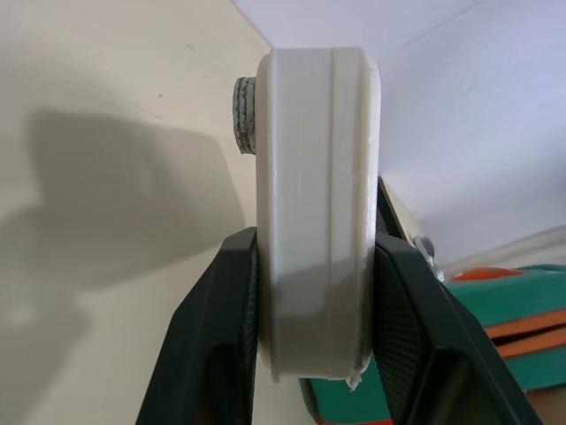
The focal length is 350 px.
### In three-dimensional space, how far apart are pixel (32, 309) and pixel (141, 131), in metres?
0.120 m

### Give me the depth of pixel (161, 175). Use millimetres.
213 mm

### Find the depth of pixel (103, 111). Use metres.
0.193 m

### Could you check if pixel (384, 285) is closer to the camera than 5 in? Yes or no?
yes

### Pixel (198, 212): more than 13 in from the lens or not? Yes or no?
no

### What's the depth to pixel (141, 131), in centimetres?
21.2 cm

